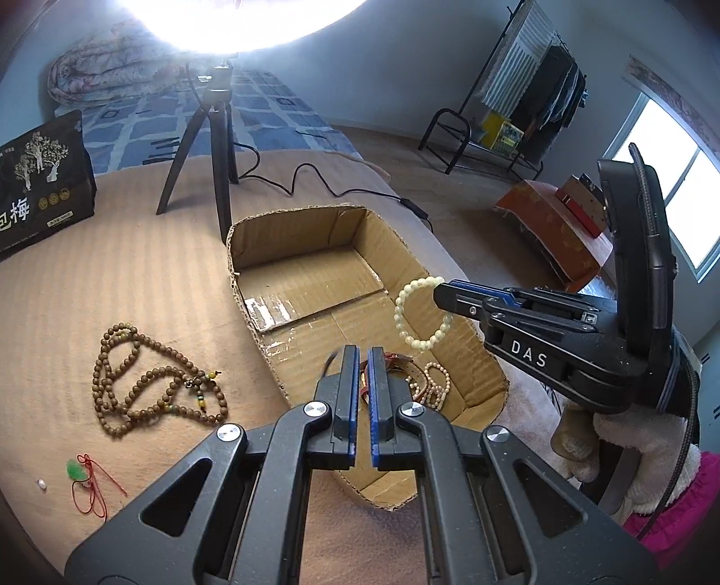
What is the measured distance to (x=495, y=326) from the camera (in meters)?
0.12

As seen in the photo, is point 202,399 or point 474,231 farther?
point 474,231

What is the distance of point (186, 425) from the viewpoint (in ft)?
0.54

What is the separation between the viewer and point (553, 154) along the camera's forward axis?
2.10 m

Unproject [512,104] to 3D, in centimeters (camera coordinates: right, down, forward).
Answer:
(110.1, -131.2, 148.2)

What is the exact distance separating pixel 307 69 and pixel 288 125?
1.01m

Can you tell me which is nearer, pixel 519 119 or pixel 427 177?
pixel 427 177

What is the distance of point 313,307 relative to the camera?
27.2 centimetres

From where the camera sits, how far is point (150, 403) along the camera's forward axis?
0.529 ft

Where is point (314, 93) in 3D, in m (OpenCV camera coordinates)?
(-0.278, -1.132, 1.347)

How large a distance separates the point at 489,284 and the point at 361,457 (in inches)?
38.32

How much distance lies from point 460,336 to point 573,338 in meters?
0.17

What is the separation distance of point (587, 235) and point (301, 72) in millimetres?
1892

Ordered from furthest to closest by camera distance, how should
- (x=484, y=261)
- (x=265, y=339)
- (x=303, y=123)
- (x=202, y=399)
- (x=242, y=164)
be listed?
(x=484, y=261) → (x=303, y=123) → (x=242, y=164) → (x=265, y=339) → (x=202, y=399)

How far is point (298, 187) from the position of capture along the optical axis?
409mm

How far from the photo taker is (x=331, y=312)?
0.910ft

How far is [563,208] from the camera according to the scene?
1300mm

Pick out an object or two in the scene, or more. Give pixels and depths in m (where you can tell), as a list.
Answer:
- small pearl earring [42,483]
- tan blanket [135,293]: 0.211 m
- pearl strand [431,382]
- brown bead necklace [148,378]
